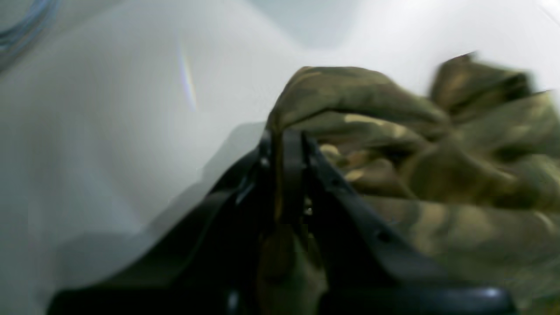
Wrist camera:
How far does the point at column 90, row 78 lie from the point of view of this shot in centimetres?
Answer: 21 cm
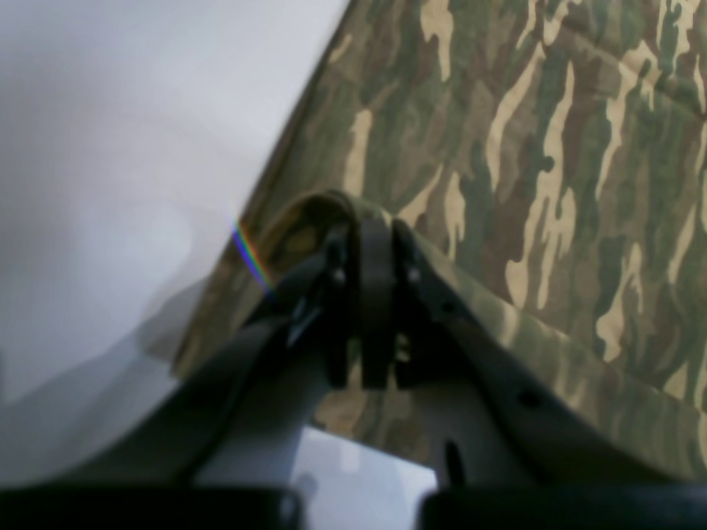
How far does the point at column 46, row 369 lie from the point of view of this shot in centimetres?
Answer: 13 cm
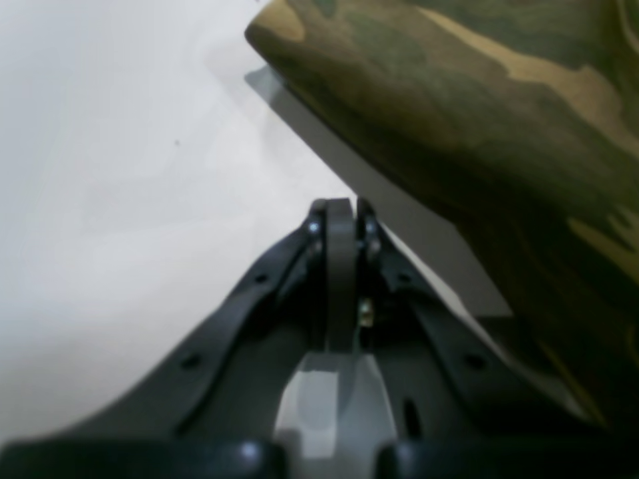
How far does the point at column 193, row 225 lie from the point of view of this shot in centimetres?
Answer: 12 cm
